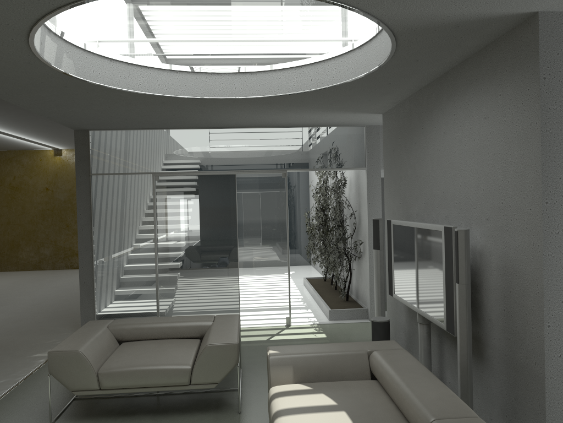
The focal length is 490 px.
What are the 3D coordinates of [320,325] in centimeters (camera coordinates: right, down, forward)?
(53, 154, 657)

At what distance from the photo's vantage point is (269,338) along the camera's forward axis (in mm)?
6028

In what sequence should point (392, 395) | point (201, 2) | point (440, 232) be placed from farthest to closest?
point (440, 232) → point (201, 2) → point (392, 395)

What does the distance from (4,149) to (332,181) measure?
9.27 meters

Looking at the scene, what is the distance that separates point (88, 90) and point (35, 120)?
548cm

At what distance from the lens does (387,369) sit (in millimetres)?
3159

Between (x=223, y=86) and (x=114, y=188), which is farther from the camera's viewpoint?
(x=114, y=188)

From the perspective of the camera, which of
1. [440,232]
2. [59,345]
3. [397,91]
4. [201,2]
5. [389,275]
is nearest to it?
[201,2]

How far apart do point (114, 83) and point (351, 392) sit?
10.3ft

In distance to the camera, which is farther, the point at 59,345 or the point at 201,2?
the point at 59,345

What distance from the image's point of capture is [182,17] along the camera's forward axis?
3.39 metres

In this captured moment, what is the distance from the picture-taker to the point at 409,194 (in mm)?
4969

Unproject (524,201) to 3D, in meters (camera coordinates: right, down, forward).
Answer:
(1.46, -0.06, 2.93)

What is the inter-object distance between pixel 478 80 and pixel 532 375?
1.99 m

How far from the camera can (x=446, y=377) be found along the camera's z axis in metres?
4.17

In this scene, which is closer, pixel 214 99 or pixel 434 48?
pixel 434 48

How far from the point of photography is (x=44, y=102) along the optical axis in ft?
15.5

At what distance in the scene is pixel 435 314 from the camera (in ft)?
12.4

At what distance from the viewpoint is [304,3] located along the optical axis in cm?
321

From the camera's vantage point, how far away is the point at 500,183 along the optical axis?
10.5 feet

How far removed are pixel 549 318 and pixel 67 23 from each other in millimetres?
3663

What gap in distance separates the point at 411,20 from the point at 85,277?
534cm

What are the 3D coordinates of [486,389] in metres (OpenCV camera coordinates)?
(1.46, 1.26, 3.46)
